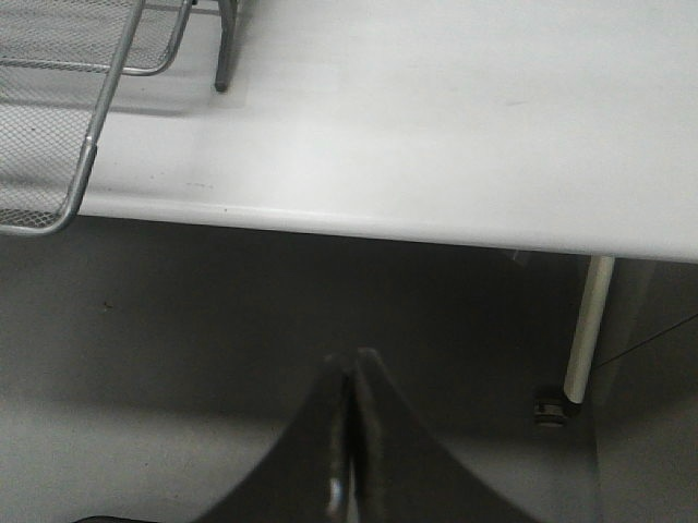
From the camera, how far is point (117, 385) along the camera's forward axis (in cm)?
106.4

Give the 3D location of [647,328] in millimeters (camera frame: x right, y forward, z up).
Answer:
(403, 724, -106)

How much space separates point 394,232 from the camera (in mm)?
400

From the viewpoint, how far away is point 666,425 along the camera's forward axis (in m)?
0.680

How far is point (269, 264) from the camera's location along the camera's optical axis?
1.150m

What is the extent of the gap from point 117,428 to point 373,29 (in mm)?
895

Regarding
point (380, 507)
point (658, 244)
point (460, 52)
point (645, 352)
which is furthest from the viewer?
point (645, 352)

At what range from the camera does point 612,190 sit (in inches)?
16.30

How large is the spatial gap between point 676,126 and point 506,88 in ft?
0.458

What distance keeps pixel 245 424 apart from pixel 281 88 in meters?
0.762

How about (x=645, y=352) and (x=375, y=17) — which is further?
(x=645, y=352)

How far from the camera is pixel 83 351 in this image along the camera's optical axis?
1.091 meters

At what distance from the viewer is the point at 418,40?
0.476 m

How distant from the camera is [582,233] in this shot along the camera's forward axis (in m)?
0.399

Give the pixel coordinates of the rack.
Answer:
(76, 131)

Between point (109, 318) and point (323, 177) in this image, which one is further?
point (109, 318)

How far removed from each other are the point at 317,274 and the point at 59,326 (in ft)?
1.771

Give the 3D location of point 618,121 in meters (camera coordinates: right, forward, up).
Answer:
(0.223, 0.442, 0.104)
